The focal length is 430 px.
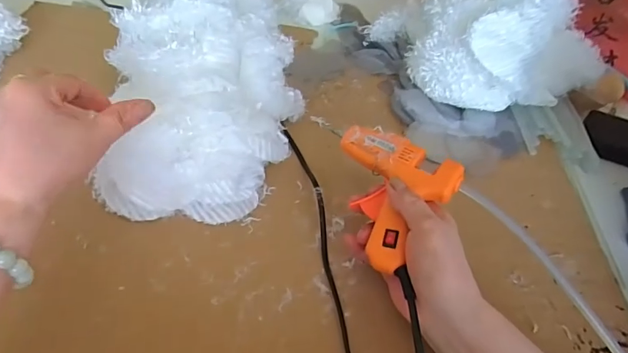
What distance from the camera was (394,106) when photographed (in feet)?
1.805

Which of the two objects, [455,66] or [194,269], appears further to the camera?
[455,66]

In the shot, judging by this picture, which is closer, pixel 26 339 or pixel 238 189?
pixel 26 339

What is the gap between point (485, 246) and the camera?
412mm

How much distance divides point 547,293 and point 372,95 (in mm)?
311

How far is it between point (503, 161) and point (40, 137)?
0.462m

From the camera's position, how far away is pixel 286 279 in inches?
14.62

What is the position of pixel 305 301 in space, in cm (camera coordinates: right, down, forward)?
(-0.7, 10.2, 35.9)

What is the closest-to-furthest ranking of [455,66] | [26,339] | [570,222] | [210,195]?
[26,339], [210,195], [570,222], [455,66]

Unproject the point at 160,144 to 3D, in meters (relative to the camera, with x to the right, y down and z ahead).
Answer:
(-0.141, -0.030, 0.396)

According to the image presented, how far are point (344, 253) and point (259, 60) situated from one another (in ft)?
0.779

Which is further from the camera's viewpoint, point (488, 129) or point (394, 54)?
point (394, 54)

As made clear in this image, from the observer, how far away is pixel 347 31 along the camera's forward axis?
0.675m

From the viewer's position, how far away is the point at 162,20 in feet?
1.548

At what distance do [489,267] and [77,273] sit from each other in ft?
1.176

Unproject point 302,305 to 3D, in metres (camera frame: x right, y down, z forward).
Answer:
(-0.009, 0.104, 0.356)

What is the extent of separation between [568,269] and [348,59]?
1.259ft

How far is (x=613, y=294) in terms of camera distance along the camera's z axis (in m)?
0.403

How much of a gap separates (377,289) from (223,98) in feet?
0.757

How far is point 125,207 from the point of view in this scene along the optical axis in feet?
1.296

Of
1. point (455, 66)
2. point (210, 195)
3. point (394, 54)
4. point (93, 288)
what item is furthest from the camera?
point (394, 54)

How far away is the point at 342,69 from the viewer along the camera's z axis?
60.5cm

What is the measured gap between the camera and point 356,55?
2.083ft
